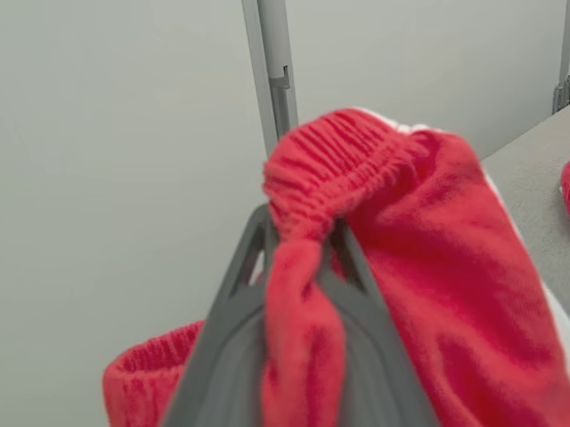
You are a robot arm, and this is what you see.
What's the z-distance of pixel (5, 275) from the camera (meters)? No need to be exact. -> 0.54
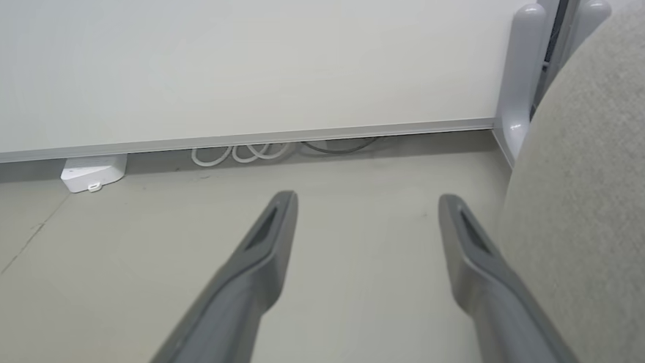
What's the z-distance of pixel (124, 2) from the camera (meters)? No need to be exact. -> 0.45
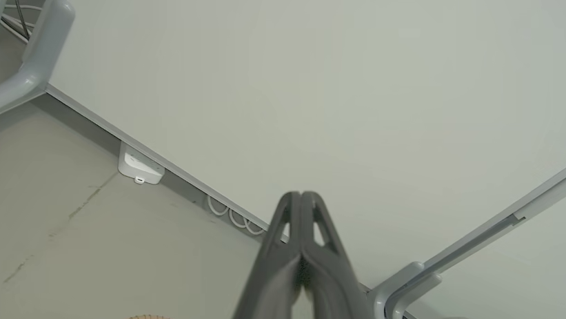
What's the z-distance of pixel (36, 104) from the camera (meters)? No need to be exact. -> 0.74
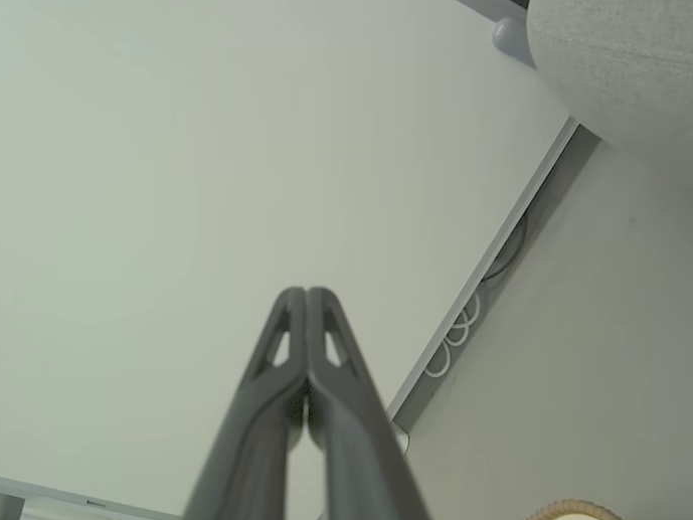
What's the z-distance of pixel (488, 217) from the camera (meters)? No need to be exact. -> 0.75
